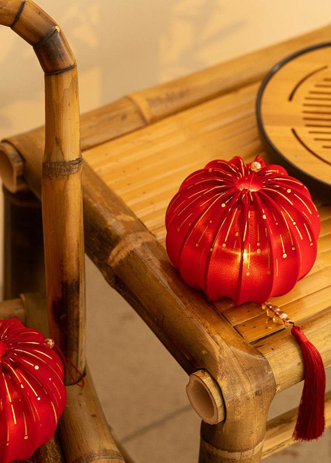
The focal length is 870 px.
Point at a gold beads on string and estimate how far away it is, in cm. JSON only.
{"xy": [276, 314], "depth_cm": 86.3}
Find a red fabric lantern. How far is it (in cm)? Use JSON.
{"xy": [242, 230], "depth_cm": 81.6}
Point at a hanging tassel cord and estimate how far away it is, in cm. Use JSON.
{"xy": [310, 382], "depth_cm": 83.5}
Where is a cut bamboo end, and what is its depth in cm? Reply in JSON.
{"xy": [205, 397], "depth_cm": 81.5}
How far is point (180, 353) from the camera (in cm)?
84.2
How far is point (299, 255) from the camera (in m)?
0.833
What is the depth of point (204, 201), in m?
0.841
